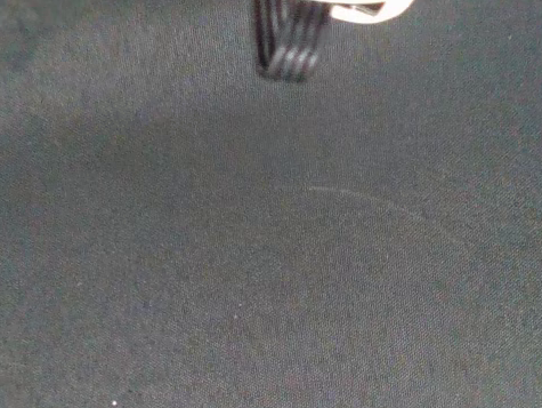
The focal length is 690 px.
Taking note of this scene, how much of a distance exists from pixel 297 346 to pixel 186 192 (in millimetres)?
62

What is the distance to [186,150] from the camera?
225mm

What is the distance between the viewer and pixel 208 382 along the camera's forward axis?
22.9 centimetres

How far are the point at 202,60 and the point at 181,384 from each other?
0.348ft

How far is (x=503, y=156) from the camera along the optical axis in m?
0.227

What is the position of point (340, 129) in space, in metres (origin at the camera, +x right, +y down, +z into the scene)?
(0.022, -0.024, 0.226)

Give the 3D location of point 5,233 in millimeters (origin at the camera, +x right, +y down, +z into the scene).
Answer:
(-87, 10, 227)

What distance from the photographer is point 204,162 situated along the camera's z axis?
226 millimetres

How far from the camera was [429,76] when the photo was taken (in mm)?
225

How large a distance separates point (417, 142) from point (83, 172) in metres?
0.108

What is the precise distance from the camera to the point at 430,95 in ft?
0.740

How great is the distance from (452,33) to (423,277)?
0.078m

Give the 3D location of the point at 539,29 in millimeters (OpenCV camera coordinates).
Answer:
(84, -55, 225)

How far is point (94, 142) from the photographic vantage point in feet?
0.737

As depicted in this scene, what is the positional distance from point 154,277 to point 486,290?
108mm

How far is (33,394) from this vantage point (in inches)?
8.99

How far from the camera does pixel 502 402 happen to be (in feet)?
0.756

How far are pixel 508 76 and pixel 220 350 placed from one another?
12.7 cm
